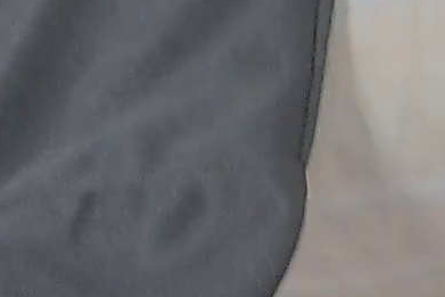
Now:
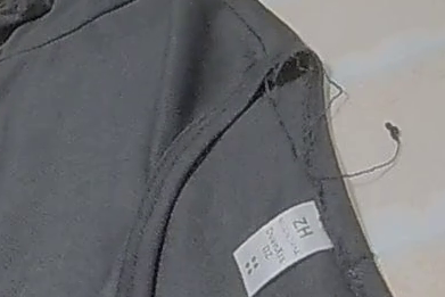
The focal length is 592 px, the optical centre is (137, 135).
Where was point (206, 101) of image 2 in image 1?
out of view
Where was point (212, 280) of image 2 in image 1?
out of view
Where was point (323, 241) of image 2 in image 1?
out of view
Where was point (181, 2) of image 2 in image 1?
out of view
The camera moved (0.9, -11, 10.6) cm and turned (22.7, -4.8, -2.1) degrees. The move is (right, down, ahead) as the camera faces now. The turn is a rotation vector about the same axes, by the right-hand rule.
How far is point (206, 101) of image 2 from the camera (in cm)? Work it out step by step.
In image 1: out of view, so can't triangulate
Depth ≈ 24.5 cm
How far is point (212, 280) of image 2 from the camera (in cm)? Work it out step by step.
In image 1: out of view, so can't triangulate
Depth ≈ 18.8 cm
